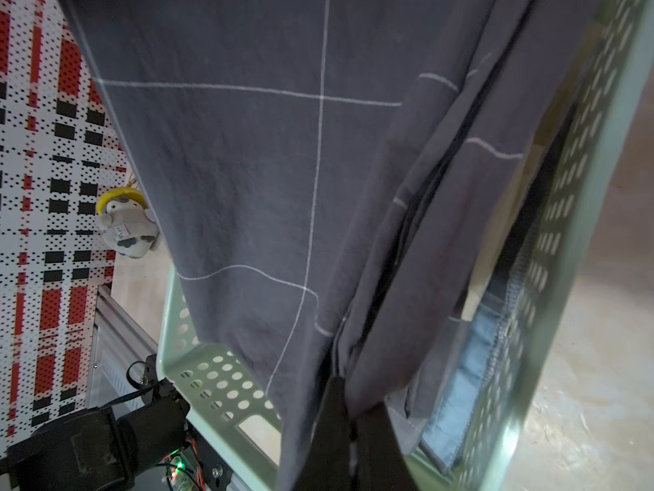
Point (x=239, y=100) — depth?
4.9 in.
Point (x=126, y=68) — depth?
4.2 in.
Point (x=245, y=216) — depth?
5.9 in.
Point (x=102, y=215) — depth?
15.4 in.
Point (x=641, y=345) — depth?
5.3 in.
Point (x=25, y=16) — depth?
15.3 in.
